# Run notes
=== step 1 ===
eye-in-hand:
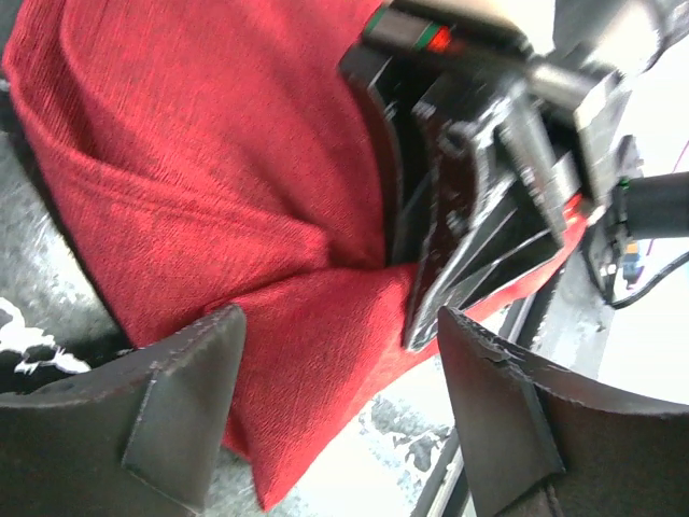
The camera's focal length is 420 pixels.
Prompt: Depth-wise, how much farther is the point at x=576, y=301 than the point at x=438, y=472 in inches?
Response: approx. 4.9 inches

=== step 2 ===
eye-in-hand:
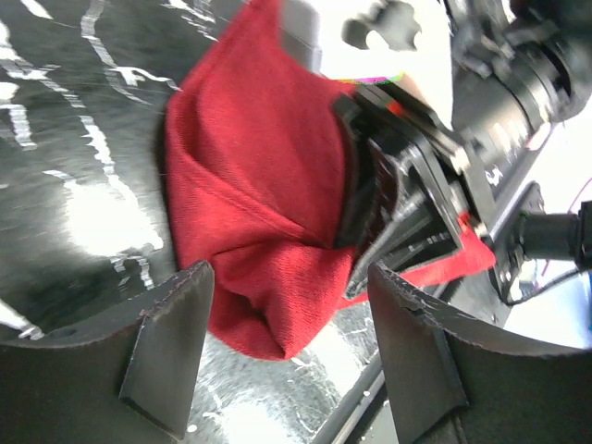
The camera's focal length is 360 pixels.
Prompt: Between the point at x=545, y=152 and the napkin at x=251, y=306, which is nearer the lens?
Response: the napkin at x=251, y=306

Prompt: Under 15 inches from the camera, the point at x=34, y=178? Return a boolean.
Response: true

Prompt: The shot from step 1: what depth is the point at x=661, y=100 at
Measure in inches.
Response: approx. 22.2 inches

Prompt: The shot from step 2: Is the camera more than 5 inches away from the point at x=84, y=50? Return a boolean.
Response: true

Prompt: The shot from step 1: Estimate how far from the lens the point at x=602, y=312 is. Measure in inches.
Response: approx. 15.7 inches

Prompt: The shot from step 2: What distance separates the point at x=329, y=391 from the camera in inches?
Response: approx. 10.4 inches

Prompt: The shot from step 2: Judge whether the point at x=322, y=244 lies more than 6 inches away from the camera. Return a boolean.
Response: true

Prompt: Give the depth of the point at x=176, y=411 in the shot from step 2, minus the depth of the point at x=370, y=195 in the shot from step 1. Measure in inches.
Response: -3.9 inches

